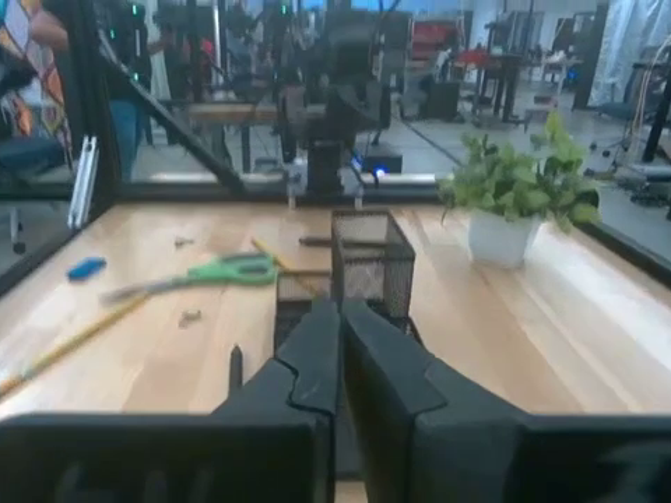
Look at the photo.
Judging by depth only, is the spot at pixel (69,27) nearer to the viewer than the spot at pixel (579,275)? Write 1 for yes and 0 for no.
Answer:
0
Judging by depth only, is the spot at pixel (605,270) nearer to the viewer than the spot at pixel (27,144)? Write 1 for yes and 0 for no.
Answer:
1
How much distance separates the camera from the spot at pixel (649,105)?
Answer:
3878 millimeters
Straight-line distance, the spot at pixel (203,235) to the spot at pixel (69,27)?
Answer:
358 millimeters
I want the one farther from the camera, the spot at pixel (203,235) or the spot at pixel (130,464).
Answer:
The spot at pixel (203,235)
